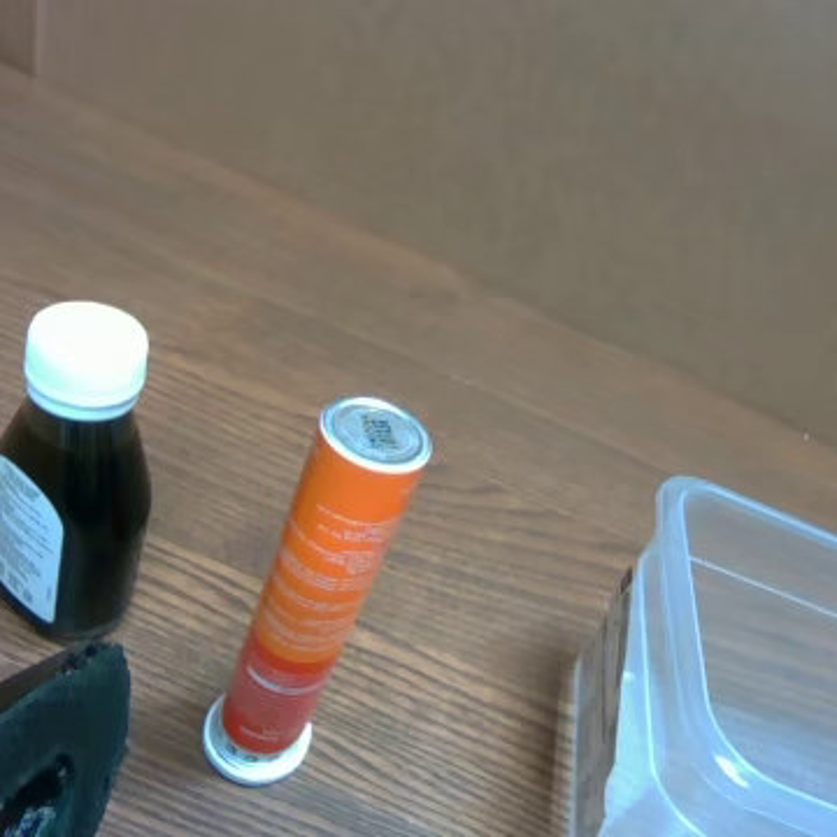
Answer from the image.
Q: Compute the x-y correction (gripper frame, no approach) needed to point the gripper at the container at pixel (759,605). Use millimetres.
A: 107 millimetres to the right, 123 millimetres down
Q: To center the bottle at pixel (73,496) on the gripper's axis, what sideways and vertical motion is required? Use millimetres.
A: 118 millimetres to the left, 42 millimetres down
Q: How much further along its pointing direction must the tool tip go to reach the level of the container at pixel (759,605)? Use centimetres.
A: 16.3 centimetres
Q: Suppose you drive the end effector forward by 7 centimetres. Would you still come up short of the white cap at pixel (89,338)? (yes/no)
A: yes
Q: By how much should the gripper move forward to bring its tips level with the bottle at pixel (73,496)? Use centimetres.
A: 11.3 centimetres
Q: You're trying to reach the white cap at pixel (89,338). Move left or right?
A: left
